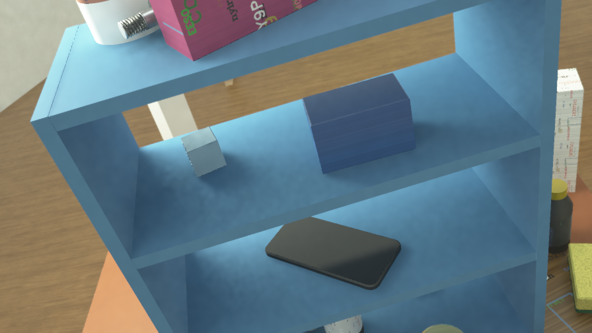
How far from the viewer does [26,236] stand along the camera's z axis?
8.031 feet

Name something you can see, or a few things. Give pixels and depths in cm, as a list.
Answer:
- cube (203, 151): 58.9 cm
- block (360, 123): 52.9 cm
- phone (335, 251): 68.2 cm

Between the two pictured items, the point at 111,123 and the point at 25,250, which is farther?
the point at 25,250

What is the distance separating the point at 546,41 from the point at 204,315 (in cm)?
45.9

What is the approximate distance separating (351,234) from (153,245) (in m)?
0.260

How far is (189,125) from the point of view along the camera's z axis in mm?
1994

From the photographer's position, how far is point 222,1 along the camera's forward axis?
44.1 cm

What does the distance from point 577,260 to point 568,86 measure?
9.71 inches

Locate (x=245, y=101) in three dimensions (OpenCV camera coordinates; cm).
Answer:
(-26.1, -33.6, 293.9)

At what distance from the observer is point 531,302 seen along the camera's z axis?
0.686 m

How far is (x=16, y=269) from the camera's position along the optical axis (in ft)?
7.499

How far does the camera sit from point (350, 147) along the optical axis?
0.543m

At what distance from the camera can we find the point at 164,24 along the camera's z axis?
46.3cm

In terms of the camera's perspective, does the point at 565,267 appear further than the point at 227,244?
Yes

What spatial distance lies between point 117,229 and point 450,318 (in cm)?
47.3

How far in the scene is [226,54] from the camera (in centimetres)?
44.5

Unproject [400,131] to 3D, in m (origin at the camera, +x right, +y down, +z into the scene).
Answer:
(0.099, -0.034, 0.540)

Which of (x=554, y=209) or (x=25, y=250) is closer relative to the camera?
(x=554, y=209)
